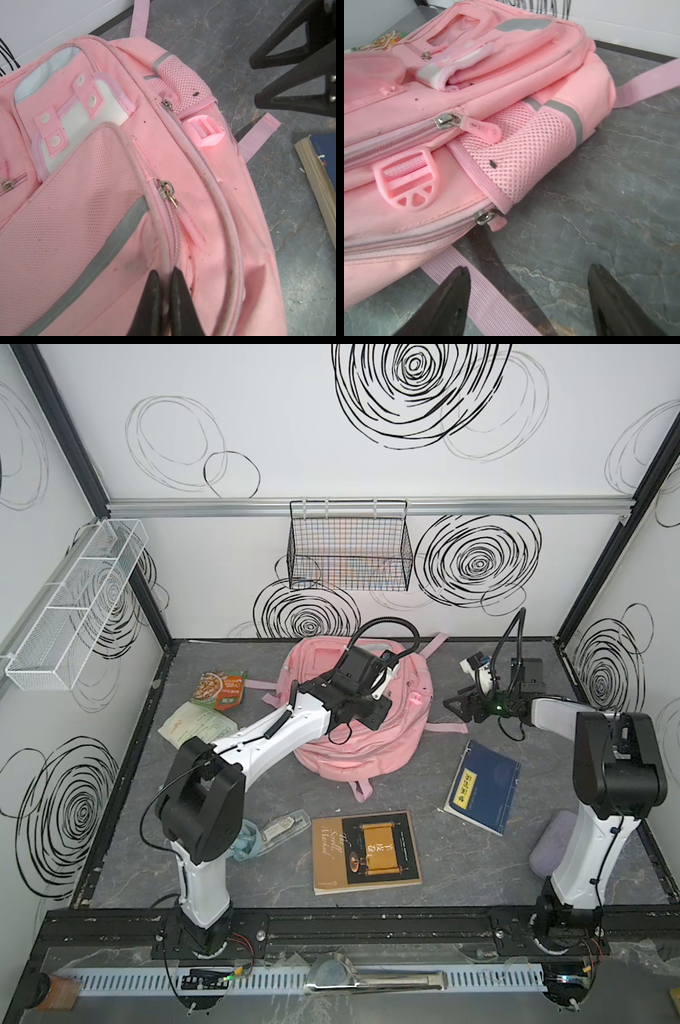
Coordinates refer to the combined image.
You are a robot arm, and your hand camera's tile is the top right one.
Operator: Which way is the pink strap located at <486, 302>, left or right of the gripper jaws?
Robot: Pretty sure it's left.
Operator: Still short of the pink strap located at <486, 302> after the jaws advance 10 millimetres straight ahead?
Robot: Yep.
